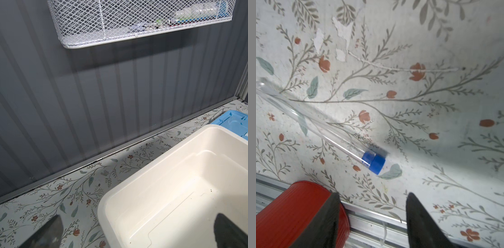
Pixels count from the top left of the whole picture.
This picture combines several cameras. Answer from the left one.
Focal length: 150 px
<question>How much lateral travel brings the tool tip in line with the white bin at (238, 165)?
A) 235 mm right
B) 235 mm left</question>
<answer>A</answer>
<question>Going 400 mm along the direction the fingers point: short of the white bin at (238, 165) still?
A) Yes
B) No</question>
<answer>B</answer>
